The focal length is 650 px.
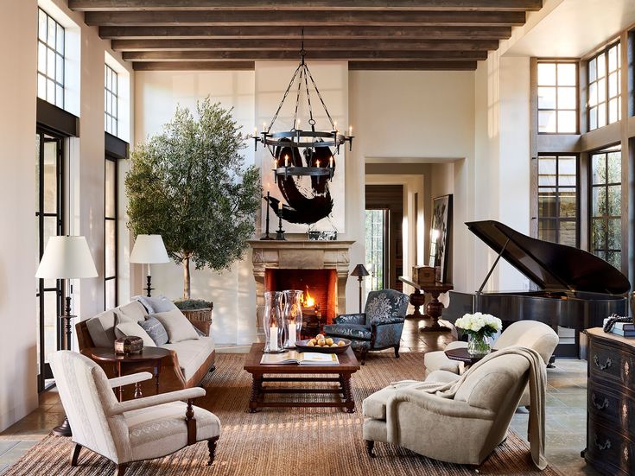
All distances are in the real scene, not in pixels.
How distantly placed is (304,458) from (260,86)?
591 cm

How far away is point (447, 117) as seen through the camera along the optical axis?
941 centimetres

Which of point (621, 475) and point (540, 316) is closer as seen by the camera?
point (621, 475)

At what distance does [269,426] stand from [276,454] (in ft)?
2.26

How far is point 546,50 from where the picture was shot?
25.9 ft

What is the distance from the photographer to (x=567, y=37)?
7.41m

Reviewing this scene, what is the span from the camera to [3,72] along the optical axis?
501 cm

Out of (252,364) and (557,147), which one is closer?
(252,364)

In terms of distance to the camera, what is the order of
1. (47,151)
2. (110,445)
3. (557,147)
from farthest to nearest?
(557,147), (47,151), (110,445)

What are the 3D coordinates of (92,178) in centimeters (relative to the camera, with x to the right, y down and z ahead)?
(-254, -67, 727)

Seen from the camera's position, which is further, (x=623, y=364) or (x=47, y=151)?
(x=47, y=151)

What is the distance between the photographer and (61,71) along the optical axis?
6.88 m

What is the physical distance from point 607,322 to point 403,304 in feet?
12.2

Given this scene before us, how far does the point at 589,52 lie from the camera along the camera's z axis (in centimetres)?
791

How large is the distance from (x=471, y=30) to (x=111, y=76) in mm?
4745

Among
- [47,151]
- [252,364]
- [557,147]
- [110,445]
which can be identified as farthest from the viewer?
[557,147]

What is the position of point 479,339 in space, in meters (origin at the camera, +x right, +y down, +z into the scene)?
(1.28, 0.80, 5.13)

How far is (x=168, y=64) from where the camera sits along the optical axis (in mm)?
9141

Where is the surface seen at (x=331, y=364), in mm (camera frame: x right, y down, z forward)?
(117, 1063, 5449)

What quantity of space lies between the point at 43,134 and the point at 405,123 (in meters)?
5.07

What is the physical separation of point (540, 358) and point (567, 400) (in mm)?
2061

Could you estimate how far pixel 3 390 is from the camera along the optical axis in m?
5.03

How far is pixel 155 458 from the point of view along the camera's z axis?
3.91 metres
